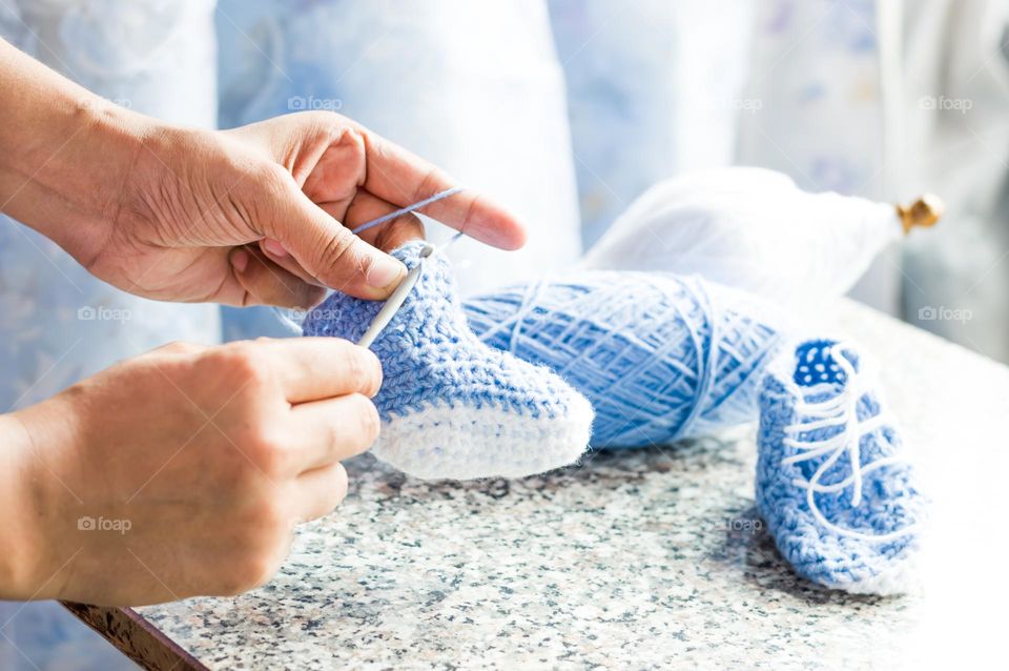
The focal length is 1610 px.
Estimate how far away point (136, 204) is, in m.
0.607
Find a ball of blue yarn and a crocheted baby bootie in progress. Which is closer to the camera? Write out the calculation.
Ball of blue yarn: at (640, 347), depth ≈ 63.6 cm
Crocheted baby bootie in progress: at (456, 387), depth ≈ 56.0 cm
Depths: 56.0 < 63.6
Closer: crocheted baby bootie in progress
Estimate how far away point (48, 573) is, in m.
0.486
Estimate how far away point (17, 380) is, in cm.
72.1
